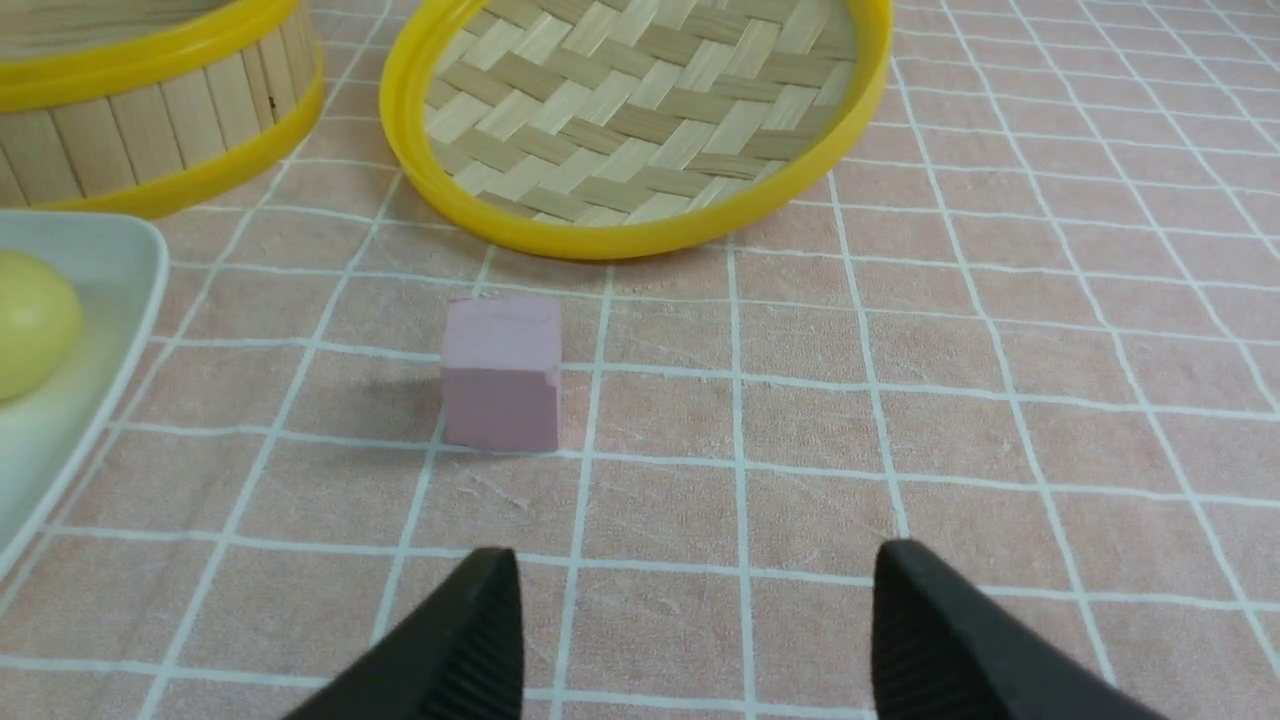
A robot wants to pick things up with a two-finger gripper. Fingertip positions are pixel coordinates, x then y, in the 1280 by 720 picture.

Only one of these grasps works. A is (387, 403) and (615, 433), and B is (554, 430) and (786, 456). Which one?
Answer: A

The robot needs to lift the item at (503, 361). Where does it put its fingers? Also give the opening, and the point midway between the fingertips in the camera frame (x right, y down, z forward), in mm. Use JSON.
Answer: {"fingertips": [[417, 391], [595, 396]], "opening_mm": 56, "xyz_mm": [-48, 5, 288]}

